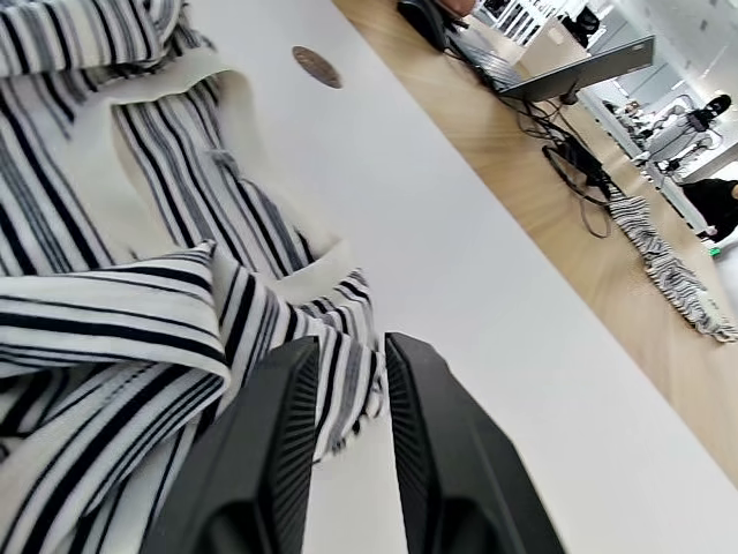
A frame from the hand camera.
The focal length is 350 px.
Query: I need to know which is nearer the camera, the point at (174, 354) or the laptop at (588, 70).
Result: the point at (174, 354)
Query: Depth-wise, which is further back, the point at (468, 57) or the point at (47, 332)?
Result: the point at (468, 57)
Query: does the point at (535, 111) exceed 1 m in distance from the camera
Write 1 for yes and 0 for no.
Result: 0
